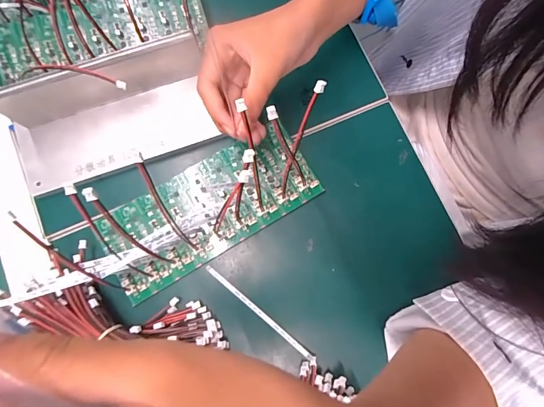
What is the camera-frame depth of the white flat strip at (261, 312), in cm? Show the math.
Edge pixels: (207, 266), (313, 360)
Real size parallel to the image plane ≈ 12.5 cm
Size in pixels = √((313 - 207)² + (360 - 266)²) = 142 px
Focal length ≈ 350 px
Distance from the camera = focal length · real size / size in pixels = 350 · 12.5 / 142 = 30.8 cm
